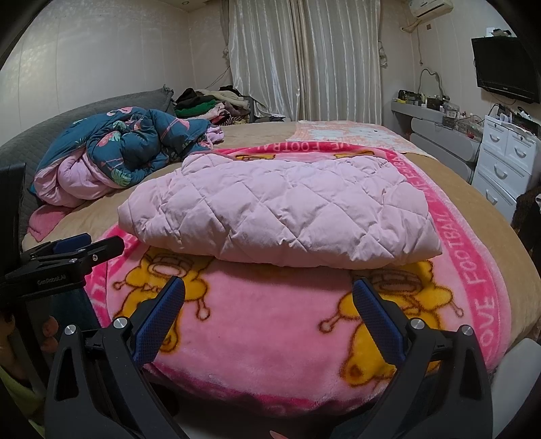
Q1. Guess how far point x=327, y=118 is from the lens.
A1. From the viewpoint of this photo, point x=327, y=118 is 2593 millimetres away.

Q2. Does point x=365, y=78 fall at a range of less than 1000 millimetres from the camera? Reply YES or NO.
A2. NO

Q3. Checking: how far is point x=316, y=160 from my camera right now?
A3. The scene depth at point x=316, y=160 is 724 millimetres.

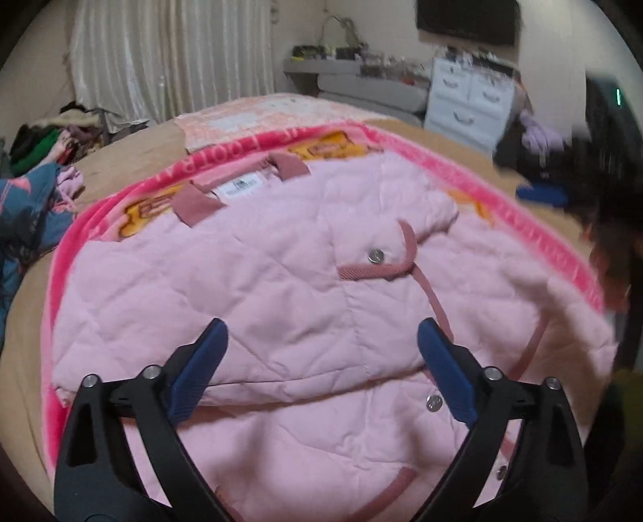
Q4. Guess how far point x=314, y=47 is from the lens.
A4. From the viewpoint of this photo, point x=314, y=47 is 2110 millimetres away.

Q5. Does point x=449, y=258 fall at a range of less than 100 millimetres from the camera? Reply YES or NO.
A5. NO

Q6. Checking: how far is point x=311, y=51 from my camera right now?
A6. The scene depth at point x=311, y=51 is 2107 millimetres.

